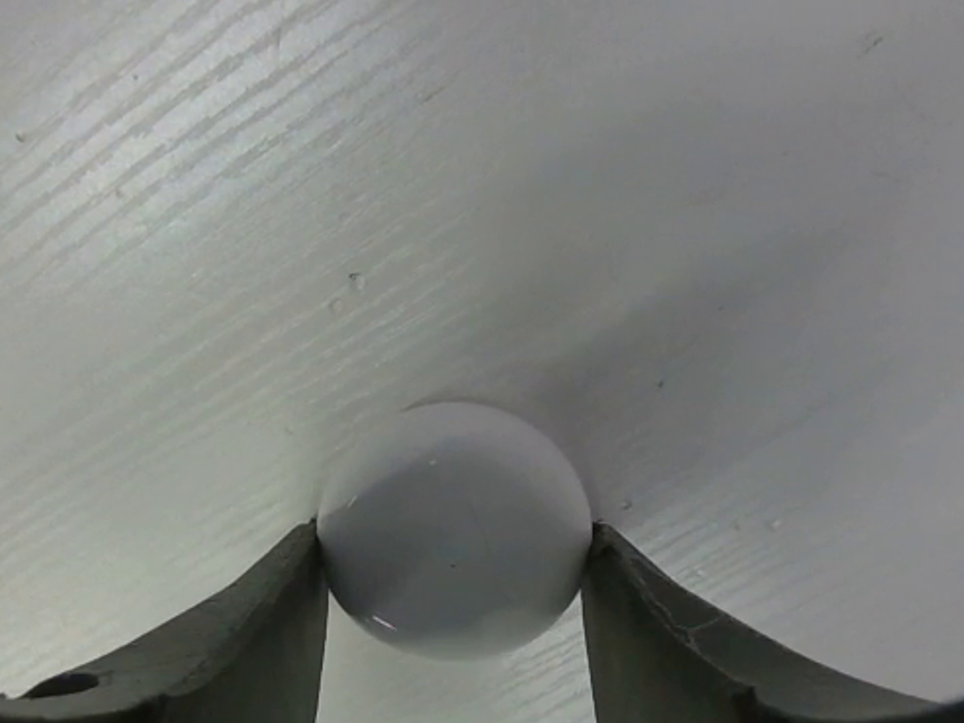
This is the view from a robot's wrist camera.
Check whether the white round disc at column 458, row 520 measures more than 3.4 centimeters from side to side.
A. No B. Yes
B. Yes

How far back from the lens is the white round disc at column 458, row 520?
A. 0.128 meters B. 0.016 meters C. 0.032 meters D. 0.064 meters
A. 0.128 meters

